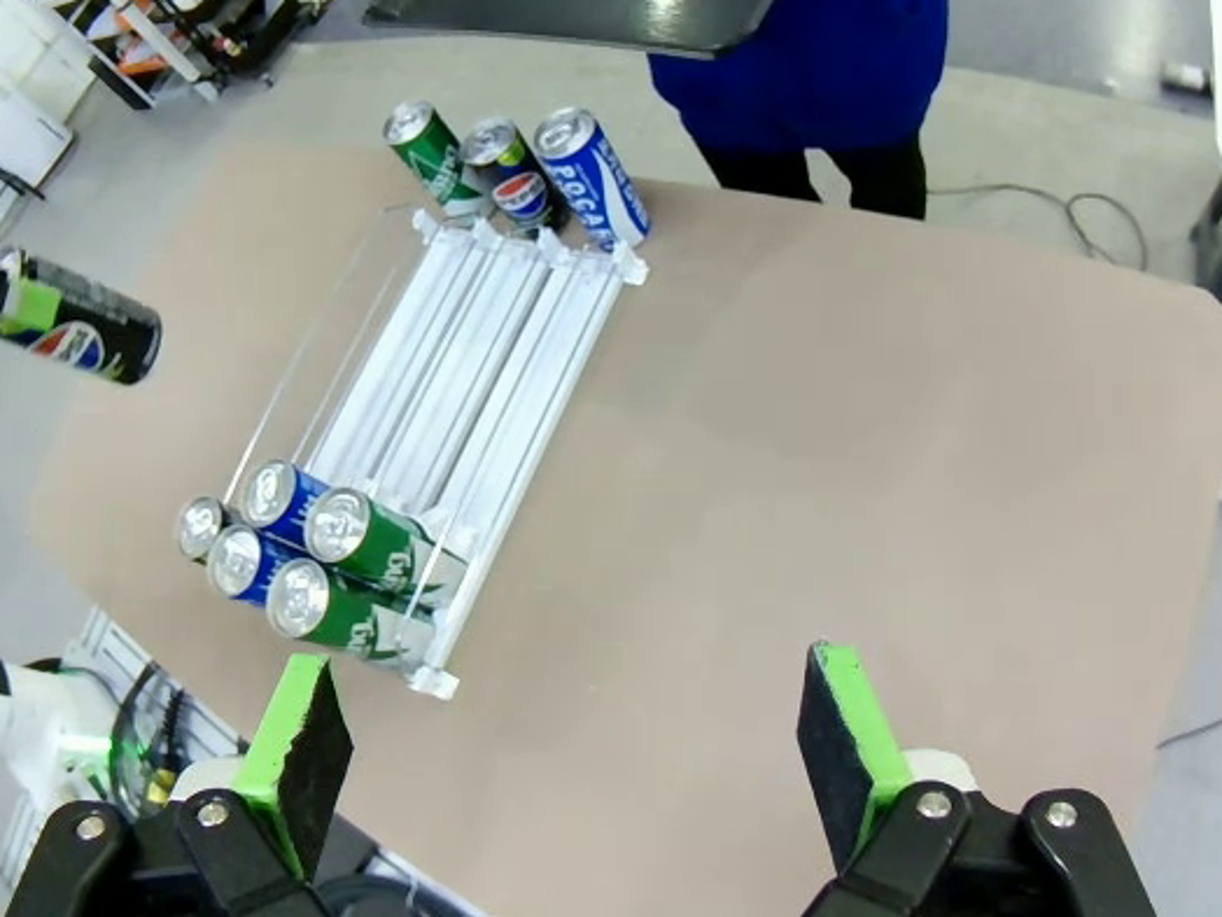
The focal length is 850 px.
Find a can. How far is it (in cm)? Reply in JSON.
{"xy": [572, 145], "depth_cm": 61.5}
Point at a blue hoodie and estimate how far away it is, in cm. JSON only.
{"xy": [840, 66], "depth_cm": 78.8}
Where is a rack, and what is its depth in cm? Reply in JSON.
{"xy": [437, 374], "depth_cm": 73.0}
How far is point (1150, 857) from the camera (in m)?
0.996
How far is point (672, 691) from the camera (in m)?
0.546
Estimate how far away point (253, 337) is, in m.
0.864
